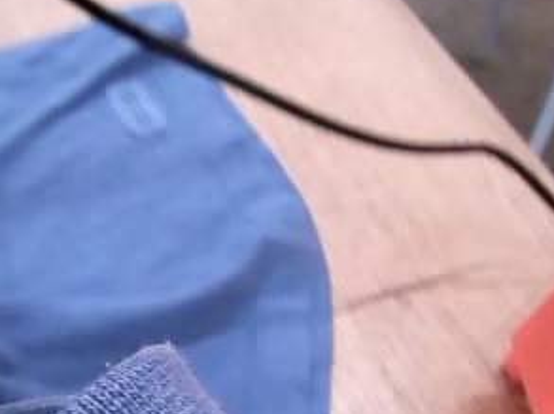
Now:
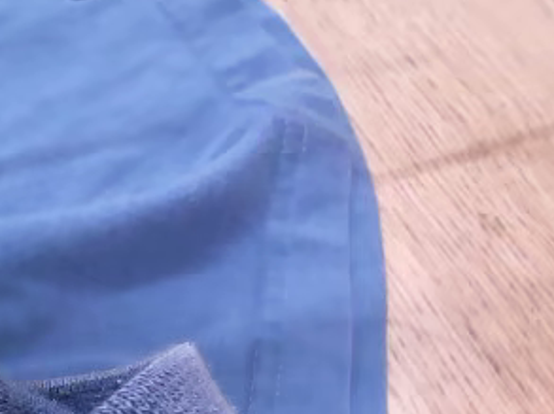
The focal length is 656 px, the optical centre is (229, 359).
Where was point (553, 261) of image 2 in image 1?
[441, 327]
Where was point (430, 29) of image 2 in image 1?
[376, 162]
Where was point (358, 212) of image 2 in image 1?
[317, 292]
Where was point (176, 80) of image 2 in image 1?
[203, 199]
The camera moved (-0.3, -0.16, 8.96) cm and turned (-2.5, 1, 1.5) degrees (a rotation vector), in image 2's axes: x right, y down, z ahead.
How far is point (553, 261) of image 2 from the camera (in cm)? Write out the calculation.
Same point in image 1: (441, 327)
Lens distortion: small
Corrected for the turn = (441, 327) rotated by (2.5, -1, -1.5) degrees = (428, 293)
Disparity in x = 428 - 553 = -125 px
Pixels from centre = 428 - 229 = 199 px
Depth = (focal length * move right - pixels from centre * move ahead) / disparity = (656 * (-0.3) - 199 * 8.96) / (-125) = (-196.8 - 1783.04) / (-125) = -1979.84 / (-125) = 15.8 cm
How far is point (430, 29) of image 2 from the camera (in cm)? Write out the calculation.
Same point in image 1: (376, 162)
Lens distortion: small
Corrected for the turn = (376, 162) rotated by (2.5, -1, -1.5) degrees = (360, 127)
Disparity in y = 127 - 29 = 98 px
Pixels from centre = 127 - 359 = -232 px
Depth = (focal length * move down - pixels from centre * move ahead) / disparity = (656 * (-0.16) - (-232) * 8.96) / 98 = (-104.96 - (-2078.72)) / 98 = 1973.76 / 98 = 20.1 cm
